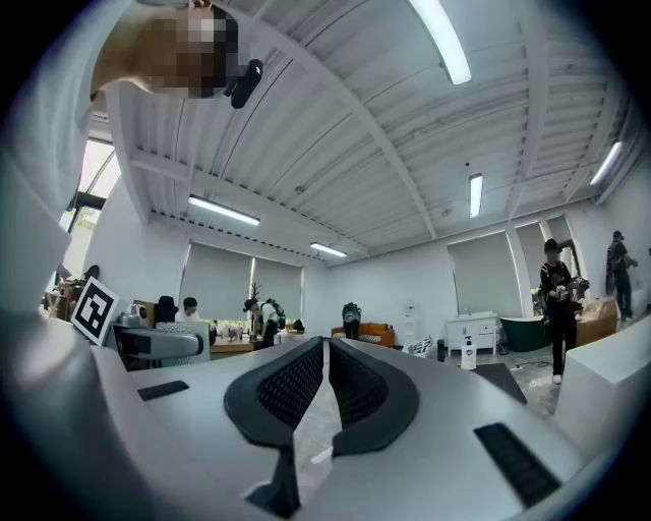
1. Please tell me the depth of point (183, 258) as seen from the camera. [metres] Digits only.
2.79
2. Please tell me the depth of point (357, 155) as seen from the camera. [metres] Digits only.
1.58
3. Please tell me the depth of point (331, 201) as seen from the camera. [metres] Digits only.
2.47
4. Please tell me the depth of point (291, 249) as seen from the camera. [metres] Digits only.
4.59
